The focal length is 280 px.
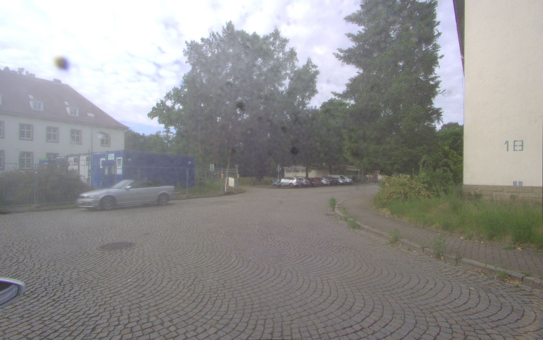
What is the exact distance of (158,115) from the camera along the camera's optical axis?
70.5 m

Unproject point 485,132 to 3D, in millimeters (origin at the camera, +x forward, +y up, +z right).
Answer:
(13407, 1964, 10319)

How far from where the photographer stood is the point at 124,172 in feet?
62.2

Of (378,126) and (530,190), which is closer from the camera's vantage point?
(530,190)

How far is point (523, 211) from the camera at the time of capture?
7.01 m

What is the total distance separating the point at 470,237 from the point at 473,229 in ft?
0.89

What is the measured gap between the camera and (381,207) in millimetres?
12066

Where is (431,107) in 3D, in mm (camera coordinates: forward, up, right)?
(16783, 3921, 9644)

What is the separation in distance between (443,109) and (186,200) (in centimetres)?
1734

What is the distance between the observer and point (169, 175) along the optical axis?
21.8 meters

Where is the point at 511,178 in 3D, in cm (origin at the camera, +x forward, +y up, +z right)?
(1284, -13, 1108)

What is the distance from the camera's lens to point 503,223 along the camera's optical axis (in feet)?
21.0

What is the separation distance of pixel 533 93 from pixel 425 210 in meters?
7.90

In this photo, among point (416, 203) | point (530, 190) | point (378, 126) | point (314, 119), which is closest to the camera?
point (416, 203)

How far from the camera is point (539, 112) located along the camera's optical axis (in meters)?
12.3

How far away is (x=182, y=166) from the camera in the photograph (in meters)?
22.9

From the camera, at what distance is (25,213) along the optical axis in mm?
11392

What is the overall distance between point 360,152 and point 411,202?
540cm

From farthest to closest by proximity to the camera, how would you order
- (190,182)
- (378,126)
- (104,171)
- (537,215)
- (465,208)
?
(190,182)
(104,171)
(378,126)
(465,208)
(537,215)

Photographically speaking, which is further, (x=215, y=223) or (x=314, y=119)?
(x=314, y=119)

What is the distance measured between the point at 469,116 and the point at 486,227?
9696 mm

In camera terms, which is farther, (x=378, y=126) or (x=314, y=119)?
(x=314, y=119)

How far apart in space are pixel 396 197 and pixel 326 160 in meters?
50.6
